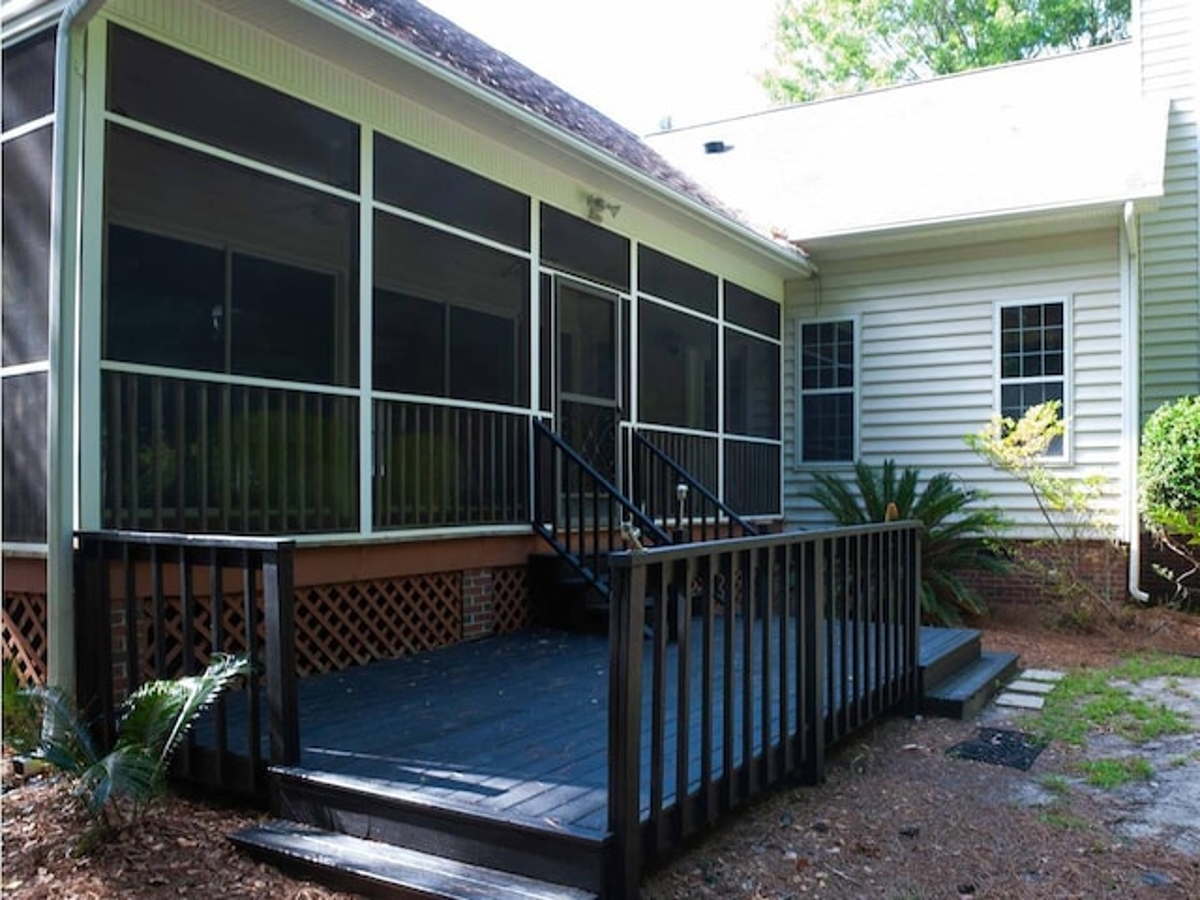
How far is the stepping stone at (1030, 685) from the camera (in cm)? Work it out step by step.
Edges: (1008, 684), (1051, 690)
True span ≈ 28.6 cm
Apparent span = √((1051 - 1008)² + (690 - 684)²) = 43 px
Focal length ≈ 960 px
Distance from the camera = focal length · true span / apparent span = 960 · 28.6 / 43 = 638.5 cm
